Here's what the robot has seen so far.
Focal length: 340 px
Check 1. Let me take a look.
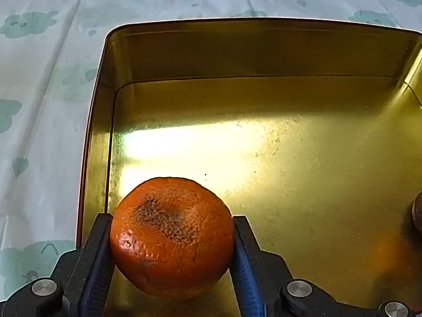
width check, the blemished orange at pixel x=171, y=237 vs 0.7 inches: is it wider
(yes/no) yes
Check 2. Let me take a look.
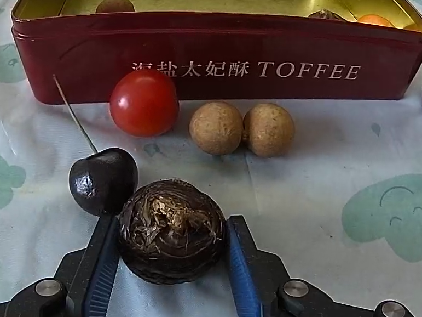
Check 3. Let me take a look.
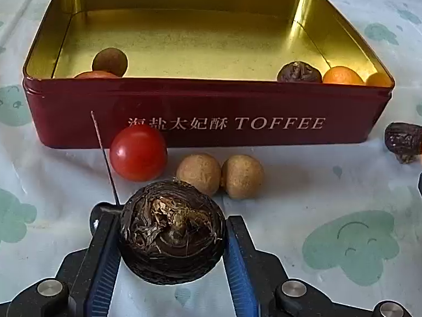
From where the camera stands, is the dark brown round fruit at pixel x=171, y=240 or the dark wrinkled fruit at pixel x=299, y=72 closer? dark brown round fruit
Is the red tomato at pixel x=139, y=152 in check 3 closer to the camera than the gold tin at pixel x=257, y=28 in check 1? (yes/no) yes
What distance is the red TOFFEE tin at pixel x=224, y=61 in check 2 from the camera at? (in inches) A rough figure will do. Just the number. 6
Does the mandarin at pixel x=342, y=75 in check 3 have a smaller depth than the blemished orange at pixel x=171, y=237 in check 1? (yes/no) no
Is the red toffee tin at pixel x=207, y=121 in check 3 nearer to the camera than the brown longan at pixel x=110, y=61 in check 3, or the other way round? red toffee tin
